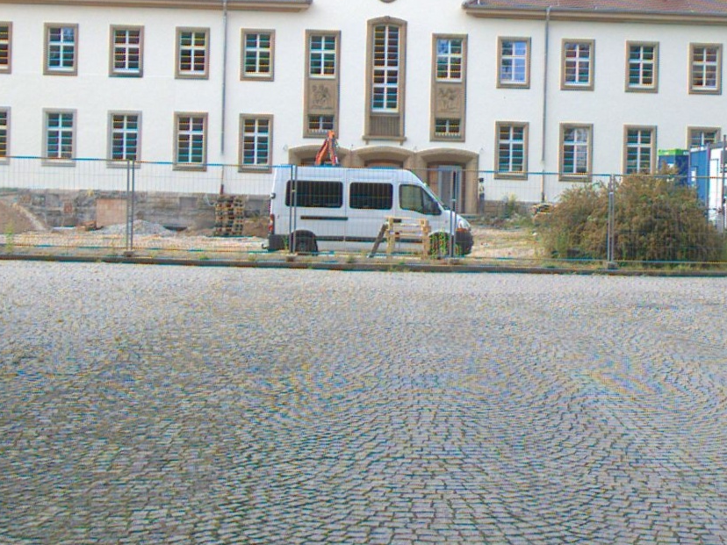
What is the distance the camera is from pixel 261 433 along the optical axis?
29.6 feet

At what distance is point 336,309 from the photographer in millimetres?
18205

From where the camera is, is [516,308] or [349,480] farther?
[516,308]

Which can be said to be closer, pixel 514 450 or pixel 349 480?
pixel 349 480

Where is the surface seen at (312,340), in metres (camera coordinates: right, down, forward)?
(-0.51, 0.66, 14.41)

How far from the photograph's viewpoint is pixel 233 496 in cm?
724

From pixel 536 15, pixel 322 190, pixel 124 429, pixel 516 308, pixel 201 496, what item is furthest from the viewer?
pixel 536 15

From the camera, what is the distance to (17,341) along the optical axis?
14.4 meters

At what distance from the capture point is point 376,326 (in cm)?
1598

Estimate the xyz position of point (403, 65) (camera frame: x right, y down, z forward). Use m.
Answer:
(1.82, -9.03, 64.65)

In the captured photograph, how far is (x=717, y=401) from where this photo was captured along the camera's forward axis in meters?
10.6

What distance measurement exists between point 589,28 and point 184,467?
5876 centimetres

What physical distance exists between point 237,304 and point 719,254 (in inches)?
664

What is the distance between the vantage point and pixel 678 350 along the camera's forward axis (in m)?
14.1

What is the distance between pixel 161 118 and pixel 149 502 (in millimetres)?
58733

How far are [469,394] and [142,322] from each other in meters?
6.52

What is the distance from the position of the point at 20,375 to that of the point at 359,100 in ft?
176

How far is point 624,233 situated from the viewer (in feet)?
104

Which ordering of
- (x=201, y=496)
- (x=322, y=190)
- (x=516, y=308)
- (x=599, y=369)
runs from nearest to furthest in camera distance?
1. (x=201, y=496)
2. (x=599, y=369)
3. (x=516, y=308)
4. (x=322, y=190)

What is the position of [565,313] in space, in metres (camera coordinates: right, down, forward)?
(2.63, 0.51, 18.34)

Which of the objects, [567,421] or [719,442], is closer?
[719,442]

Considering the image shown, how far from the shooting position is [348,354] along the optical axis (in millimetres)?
13227

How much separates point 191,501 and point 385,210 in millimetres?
29368
